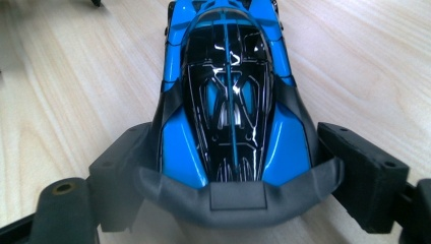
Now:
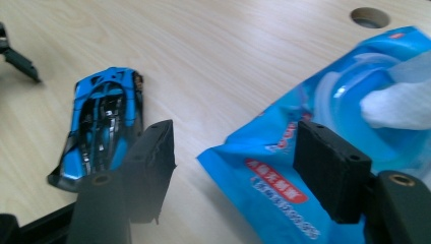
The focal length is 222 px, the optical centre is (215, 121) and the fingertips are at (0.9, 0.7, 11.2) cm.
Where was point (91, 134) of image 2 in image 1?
[220, 90]
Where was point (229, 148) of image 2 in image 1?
out of view
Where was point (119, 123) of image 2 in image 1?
[272, 77]
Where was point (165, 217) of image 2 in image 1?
out of view
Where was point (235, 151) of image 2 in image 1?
out of view
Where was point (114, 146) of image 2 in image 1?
[267, 123]
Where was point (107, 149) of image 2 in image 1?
[250, 125]
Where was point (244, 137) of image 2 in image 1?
out of view
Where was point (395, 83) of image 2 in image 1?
out of view
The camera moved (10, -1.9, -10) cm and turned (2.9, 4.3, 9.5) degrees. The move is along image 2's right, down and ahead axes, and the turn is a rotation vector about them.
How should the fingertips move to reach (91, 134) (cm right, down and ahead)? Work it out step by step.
Match in image 1: (220, 90)
Lens distortion: small
Corrected for the turn = (220, 90) rotated by (-2.9, -4.3, -9.5) degrees = (199, 102)
Parallax in x = 199 - 91 = 108 px
Pixels from centre = 199 - 215 = -16 px
Depth = (focal length · move right - pixels from centre · move ahead) / parallax = (222 · 10 - (-16) · (-10)) / 108 = (2220 - 160) / 108 = 2060 / 108 = 19.1 cm
Right of the camera = (x - centre x) · depth / focal length = (91 - 215) · 19.1 / 222 = -10.7 cm
Down from the camera = (y - centre y) · depth / focal length = (134 - 121) · 19.1 / 222 = 1.1 cm
From the fingertips = (right, down, depth) - fingertips = (-10.7, 1.1, 19.1) - (0.9, 0.7, 11.2) = (-11.6, 0.4, 7.9) cm
Between the fingers? no
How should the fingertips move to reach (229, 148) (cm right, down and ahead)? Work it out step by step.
Match in image 1: out of view, so can't triangulate
Depth ≈ 16.1 cm
Right of the camera = (x - centre x) · depth / focal length = (229 - 215) · 16.1 / 222 = 1.0 cm
Down from the camera = (y - centre y) · depth / focal length = (148 - 121) · 16.1 / 222 = 2.0 cm
From the fingertips = (right, down, depth) - fingertips = (1.0, 2.0, 16.1) - (0.9, 0.7, 11.2) = (0.1, 1.3, 4.9) cm
Between the fingers? no
